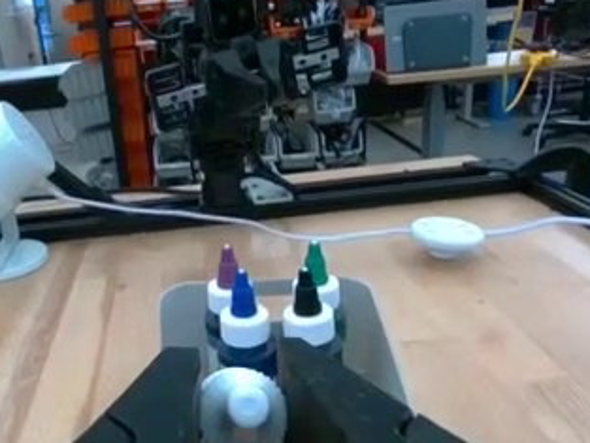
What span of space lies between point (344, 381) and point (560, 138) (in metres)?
3.91

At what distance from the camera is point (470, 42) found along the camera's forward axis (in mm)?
2282

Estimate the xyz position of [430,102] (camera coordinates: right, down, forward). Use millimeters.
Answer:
(513, -462, 2574)

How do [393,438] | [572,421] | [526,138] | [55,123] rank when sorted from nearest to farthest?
[393,438]
[572,421]
[55,123]
[526,138]

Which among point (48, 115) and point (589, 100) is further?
point (589, 100)

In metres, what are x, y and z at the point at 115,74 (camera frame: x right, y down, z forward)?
(-0.704, -0.580, 2.355)

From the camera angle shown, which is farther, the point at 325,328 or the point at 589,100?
the point at 589,100

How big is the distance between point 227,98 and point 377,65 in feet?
6.05

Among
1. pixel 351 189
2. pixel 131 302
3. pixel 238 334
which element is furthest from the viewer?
pixel 351 189

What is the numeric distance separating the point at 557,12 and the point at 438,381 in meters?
2.63

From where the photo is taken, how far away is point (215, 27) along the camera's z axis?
0.57 m

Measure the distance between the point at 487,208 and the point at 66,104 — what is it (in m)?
2.26

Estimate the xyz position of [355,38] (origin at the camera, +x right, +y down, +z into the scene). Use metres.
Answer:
(0.194, -0.627, 2.224)

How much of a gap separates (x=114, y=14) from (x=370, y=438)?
2460 mm

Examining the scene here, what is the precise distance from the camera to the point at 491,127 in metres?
3.72

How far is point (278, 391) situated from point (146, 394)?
0.084 feet

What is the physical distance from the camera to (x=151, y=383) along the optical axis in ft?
0.27

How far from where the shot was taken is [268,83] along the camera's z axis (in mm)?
529

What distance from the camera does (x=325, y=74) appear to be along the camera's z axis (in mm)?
603

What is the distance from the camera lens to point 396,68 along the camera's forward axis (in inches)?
89.99

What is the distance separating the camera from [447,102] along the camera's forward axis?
2641 millimetres

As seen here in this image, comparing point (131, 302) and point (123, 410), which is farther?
point (131, 302)

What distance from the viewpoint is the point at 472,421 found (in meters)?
0.40
